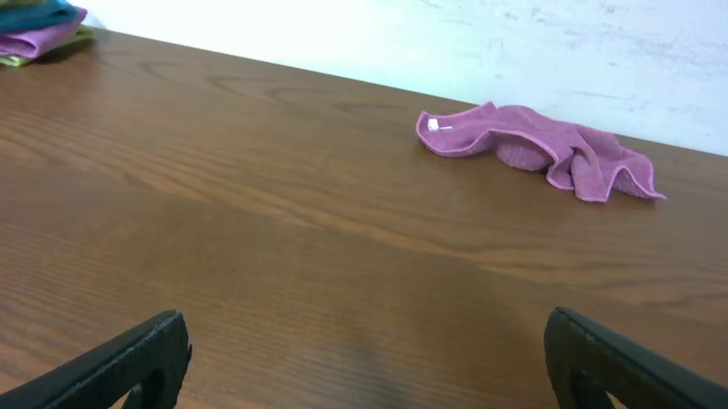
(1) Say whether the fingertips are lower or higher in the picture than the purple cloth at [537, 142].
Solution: The fingertips are lower in the picture.
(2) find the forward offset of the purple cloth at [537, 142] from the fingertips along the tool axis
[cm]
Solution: Something like 32 centimeters.
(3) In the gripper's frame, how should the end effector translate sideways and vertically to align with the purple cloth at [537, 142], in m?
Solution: The gripper should go 0.19 meters right and 0.04 meters down.
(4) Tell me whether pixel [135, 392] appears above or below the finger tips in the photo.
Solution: Pixel [135, 392] appears below the finger tips in the photo.
